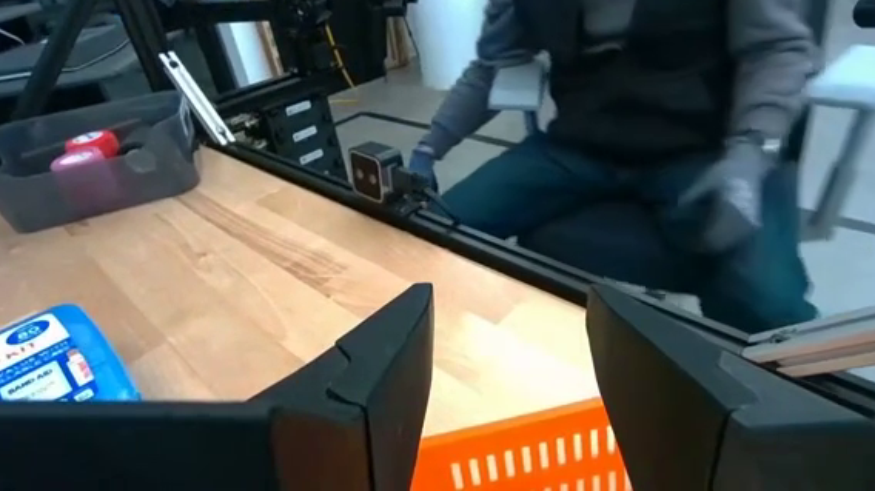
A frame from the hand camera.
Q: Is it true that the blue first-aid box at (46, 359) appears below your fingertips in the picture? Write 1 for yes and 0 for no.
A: 1
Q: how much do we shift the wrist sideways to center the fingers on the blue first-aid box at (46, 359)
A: left: 25.2 centimeters
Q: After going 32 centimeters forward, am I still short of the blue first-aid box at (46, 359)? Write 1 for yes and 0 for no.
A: 0
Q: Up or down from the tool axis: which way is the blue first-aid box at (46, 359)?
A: down
